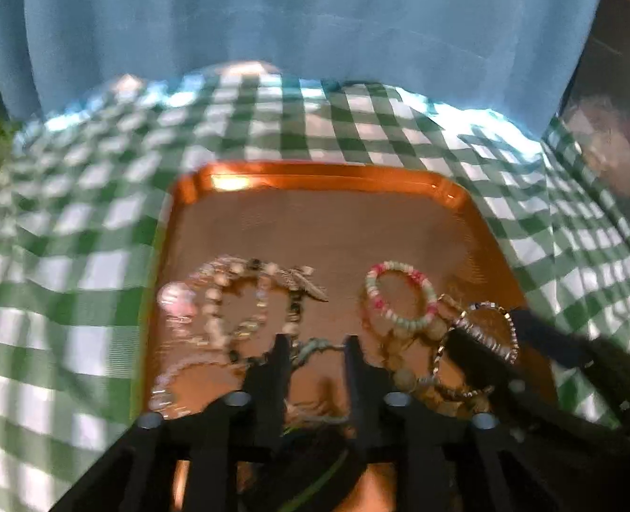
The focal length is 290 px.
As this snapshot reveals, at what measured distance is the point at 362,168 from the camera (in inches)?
9.44

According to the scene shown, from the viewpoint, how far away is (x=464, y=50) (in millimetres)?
285

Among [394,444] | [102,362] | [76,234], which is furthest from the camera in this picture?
[76,234]

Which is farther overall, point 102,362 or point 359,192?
point 359,192

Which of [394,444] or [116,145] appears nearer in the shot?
[394,444]

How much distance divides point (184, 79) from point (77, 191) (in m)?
0.242

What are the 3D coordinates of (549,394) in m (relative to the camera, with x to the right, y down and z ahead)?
(0.161, 0.093, 0.133)

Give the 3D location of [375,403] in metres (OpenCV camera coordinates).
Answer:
(0.019, 0.045, 0.080)

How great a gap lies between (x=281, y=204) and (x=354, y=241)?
0.209 ft

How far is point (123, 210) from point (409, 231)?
233 mm

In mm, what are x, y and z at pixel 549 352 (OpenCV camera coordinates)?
(128, 51, 114)

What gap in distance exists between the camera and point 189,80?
350 mm

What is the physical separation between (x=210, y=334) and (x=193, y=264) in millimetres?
53

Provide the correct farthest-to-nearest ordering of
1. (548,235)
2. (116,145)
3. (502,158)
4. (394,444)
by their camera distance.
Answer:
(502,158) > (116,145) > (548,235) > (394,444)

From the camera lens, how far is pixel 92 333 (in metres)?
0.137

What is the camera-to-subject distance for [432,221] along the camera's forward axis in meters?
0.235

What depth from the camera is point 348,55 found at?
12.21 inches

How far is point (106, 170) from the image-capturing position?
0.745 ft

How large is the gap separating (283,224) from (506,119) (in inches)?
17.90

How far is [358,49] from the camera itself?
303 mm

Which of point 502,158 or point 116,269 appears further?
point 502,158

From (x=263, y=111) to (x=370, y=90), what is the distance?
0.494 ft

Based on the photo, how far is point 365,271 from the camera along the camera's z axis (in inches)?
7.71
